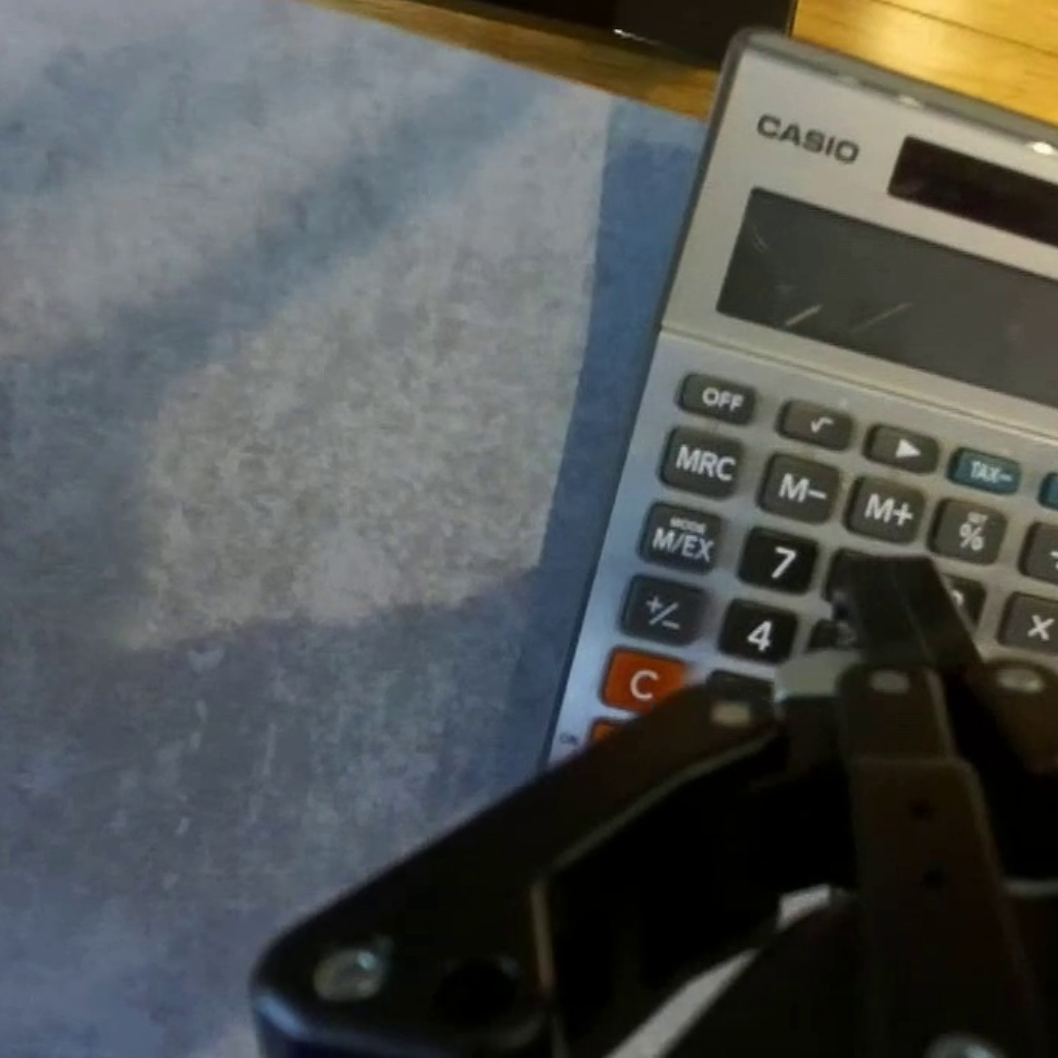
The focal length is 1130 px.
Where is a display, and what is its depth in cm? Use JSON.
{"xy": [836, 281], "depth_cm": 20.5}
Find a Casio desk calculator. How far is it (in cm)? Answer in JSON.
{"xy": [953, 281], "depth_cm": 20.7}
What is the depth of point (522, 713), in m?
0.221
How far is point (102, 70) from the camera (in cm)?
19.8
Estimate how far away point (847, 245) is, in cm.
20.3
